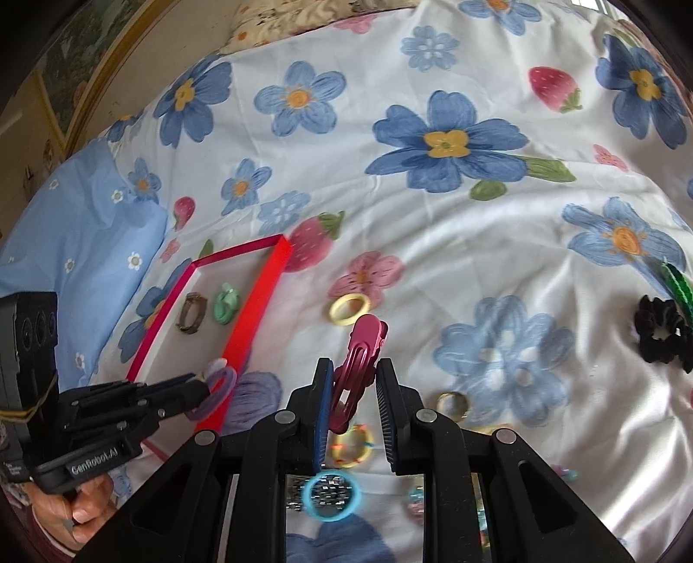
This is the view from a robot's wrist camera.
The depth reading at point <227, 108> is 42 centimetres.
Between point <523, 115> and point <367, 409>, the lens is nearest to point <367, 409>.
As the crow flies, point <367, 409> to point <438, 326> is 9 centimetres.
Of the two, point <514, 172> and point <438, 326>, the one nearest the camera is point <438, 326>.
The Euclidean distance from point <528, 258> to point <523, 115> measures 36 centimetres.
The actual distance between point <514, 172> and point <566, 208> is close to 11 centimetres.
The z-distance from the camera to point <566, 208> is 22 centimetres.
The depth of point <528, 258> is 20 centimetres.
